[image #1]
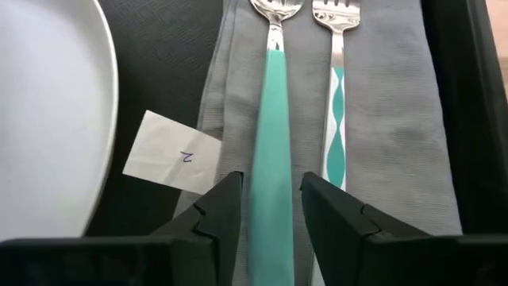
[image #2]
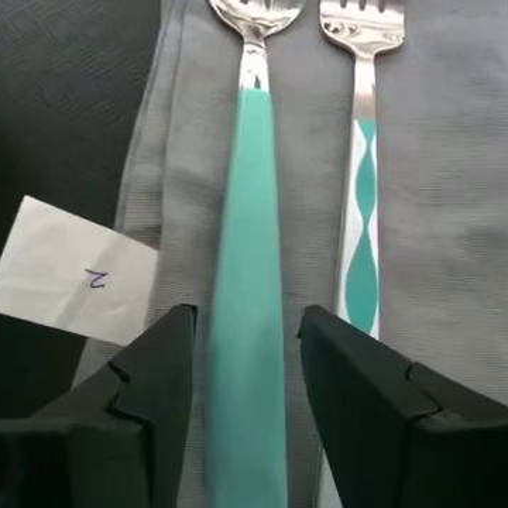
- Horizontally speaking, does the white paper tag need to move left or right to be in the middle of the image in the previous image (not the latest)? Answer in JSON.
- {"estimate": "right"}
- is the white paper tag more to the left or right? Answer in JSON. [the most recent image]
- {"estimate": "left"}
